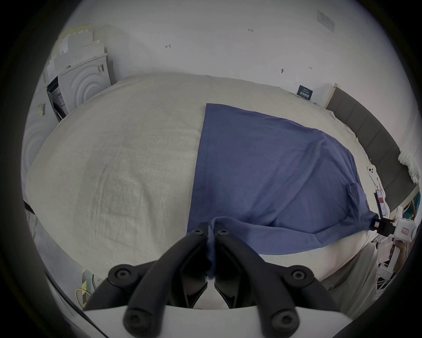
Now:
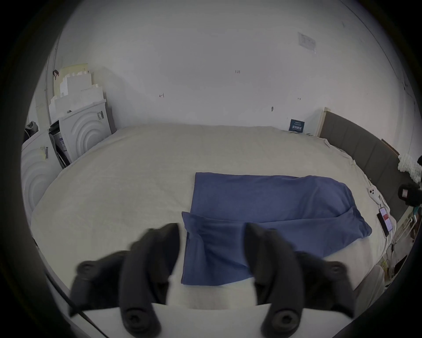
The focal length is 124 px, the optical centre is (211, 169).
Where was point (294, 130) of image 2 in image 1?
[302, 96]
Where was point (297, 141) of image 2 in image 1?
[304, 104]
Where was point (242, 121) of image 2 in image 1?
[251, 77]
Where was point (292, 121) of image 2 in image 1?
[300, 87]
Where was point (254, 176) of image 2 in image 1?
[264, 115]
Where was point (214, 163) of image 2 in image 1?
[223, 100]
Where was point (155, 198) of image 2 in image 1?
[162, 122]
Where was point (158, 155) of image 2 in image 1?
[165, 92]
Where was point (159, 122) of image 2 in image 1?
[164, 71]
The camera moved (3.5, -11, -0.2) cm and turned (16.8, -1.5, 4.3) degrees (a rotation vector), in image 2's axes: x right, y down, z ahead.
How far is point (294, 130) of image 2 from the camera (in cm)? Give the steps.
Match in image 1: (302, 96)
Lens distortion: too large to triangulate
Depth ≈ 102.9 cm
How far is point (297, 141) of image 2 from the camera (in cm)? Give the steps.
Match in image 1: (304, 104)
Lens distortion: too large to triangulate
Depth ≈ 75.7 cm
